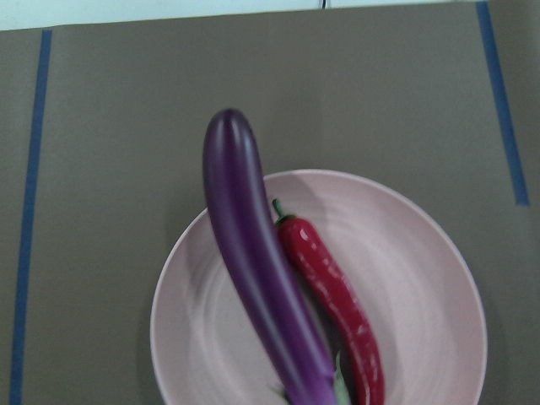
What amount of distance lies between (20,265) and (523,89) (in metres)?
0.444

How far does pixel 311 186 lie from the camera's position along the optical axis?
0.299 meters

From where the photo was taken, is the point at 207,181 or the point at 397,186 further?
the point at 397,186

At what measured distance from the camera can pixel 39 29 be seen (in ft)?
1.217

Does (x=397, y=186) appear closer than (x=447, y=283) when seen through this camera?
No

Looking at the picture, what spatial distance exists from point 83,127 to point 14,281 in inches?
5.51

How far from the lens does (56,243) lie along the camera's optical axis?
324mm

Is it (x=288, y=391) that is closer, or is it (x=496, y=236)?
(x=288, y=391)

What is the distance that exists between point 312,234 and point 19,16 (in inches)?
14.35

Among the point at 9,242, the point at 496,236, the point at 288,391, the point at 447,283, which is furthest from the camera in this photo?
the point at 9,242

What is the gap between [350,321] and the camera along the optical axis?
273 mm

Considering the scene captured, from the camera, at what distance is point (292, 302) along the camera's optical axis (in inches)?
10.08

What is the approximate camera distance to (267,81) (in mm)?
345

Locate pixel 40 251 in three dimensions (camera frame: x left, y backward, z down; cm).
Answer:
(18.9, -32.3, 3.9)

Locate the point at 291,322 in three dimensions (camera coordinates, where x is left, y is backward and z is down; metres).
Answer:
(-0.014, -0.253, 0.076)

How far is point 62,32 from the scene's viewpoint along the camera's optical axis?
14.51 inches

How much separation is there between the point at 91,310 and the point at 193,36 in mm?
253

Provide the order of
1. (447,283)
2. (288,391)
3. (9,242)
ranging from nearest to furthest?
(288,391)
(447,283)
(9,242)

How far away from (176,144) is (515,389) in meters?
0.320

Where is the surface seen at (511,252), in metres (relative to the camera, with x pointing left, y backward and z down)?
(-0.185, -0.301, 0.037)

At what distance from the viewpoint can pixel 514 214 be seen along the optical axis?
0.307m

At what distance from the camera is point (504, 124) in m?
0.324

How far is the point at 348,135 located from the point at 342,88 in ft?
0.144
